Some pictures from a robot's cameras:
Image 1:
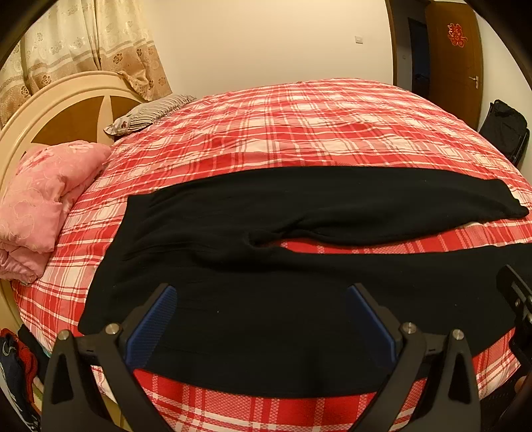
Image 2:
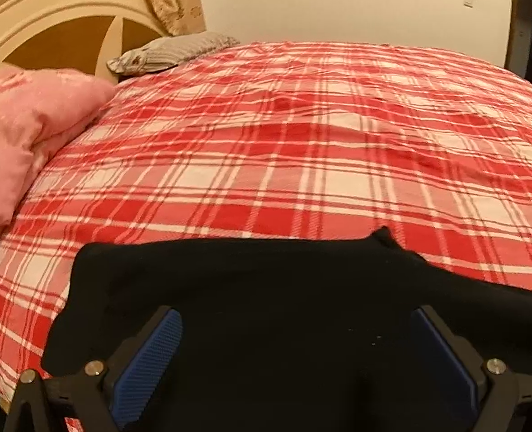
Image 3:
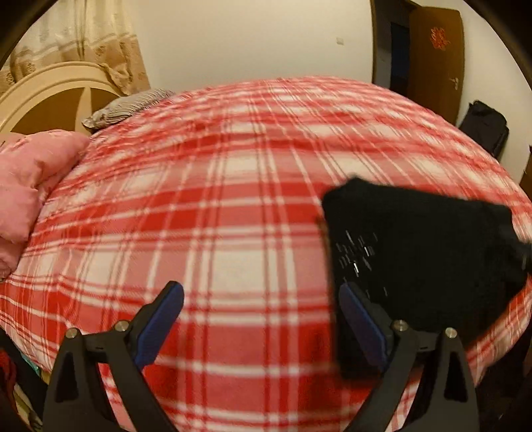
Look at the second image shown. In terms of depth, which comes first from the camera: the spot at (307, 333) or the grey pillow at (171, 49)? The spot at (307, 333).
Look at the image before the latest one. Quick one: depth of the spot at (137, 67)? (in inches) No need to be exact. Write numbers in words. Thirty-six inches.
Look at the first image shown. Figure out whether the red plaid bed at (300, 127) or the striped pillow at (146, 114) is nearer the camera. The red plaid bed.
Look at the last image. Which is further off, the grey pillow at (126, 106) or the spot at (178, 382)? The grey pillow at (126, 106).
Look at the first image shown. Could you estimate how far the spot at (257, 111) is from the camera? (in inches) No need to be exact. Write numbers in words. Twenty-four inches.
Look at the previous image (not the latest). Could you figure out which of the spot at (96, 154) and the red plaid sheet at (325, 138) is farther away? The spot at (96, 154).
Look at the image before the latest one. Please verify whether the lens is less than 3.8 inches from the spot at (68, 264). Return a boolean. False
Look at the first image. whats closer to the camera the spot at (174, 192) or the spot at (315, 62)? The spot at (174, 192).
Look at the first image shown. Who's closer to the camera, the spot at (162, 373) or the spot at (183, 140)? The spot at (162, 373).
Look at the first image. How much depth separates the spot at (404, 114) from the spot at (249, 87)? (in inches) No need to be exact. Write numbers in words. Forty-six inches.
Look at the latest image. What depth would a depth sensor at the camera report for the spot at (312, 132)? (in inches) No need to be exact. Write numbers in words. Fourteen inches.
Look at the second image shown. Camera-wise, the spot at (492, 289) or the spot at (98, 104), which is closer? The spot at (492, 289).
